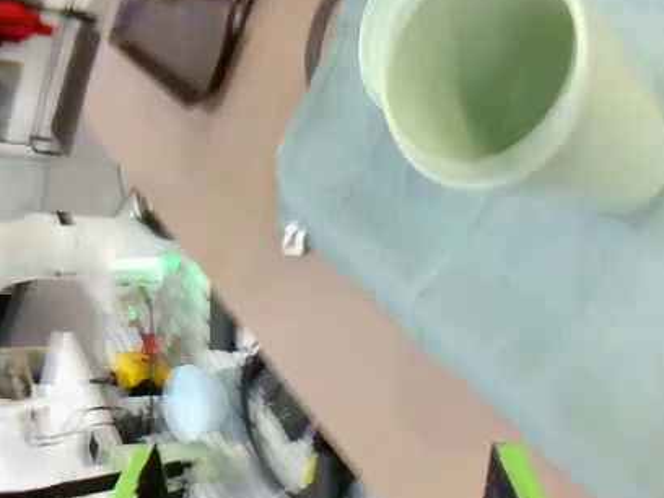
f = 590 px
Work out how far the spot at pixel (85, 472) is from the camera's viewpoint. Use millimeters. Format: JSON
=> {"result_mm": 1065}
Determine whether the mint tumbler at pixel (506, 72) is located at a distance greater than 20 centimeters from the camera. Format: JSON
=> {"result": true}
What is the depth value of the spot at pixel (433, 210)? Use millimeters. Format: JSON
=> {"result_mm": 404}
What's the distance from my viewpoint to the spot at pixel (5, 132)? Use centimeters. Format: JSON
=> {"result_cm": 386.5}
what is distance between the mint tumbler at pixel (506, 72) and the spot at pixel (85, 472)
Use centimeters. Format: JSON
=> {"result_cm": 112.6}
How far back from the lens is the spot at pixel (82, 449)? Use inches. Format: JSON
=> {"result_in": 42.2}
